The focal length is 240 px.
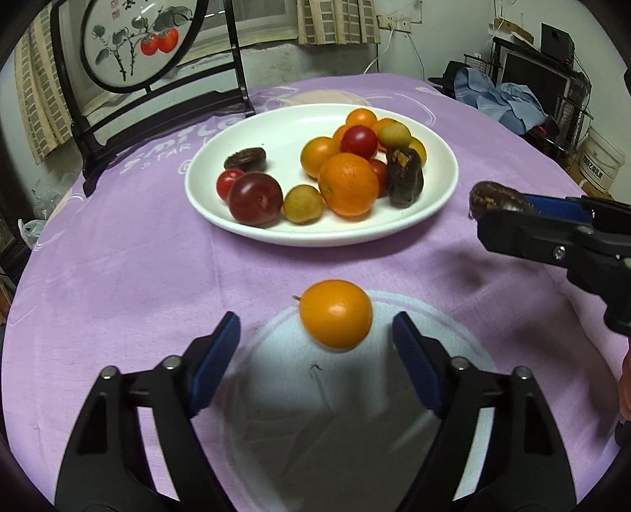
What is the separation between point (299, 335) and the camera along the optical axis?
131 mm

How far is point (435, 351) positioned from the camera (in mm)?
79

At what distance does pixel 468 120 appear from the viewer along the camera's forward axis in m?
0.31

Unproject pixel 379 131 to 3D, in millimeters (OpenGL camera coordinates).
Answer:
(52, 95, -173)

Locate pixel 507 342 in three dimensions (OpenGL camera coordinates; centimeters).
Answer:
(12.2, -5.9, -10.9)

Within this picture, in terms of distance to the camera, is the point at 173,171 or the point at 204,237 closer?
the point at 204,237

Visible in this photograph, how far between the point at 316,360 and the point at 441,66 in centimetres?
150.9

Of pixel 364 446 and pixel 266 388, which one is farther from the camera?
pixel 266 388

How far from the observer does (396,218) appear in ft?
0.56

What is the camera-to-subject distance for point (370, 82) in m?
0.43

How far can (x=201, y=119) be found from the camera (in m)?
0.38

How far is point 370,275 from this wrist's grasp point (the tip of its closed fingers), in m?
0.05

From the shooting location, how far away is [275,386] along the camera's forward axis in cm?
11.3

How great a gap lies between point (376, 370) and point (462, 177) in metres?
0.21

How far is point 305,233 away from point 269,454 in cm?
12.1

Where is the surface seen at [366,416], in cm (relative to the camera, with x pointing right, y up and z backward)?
(2.6, -8.4, -9.9)

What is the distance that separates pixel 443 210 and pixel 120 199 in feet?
1.24

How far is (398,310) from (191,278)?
0.14 m

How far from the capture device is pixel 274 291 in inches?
5.88

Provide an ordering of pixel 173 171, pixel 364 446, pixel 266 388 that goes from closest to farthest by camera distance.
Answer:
pixel 364 446 < pixel 266 388 < pixel 173 171

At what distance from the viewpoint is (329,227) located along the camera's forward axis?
174 mm

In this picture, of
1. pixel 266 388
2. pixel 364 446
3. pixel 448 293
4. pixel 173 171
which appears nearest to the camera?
pixel 364 446

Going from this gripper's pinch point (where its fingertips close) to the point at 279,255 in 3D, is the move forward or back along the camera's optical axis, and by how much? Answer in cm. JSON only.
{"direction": "forward", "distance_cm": 3.7}

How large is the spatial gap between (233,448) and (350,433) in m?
0.06

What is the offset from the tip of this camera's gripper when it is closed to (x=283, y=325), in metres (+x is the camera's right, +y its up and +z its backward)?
(-0.018, -0.009, -0.005)

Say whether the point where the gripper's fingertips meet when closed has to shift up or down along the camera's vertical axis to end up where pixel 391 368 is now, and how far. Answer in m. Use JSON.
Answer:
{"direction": "down", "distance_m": 0.029}

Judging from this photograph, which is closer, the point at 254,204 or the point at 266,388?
the point at 266,388
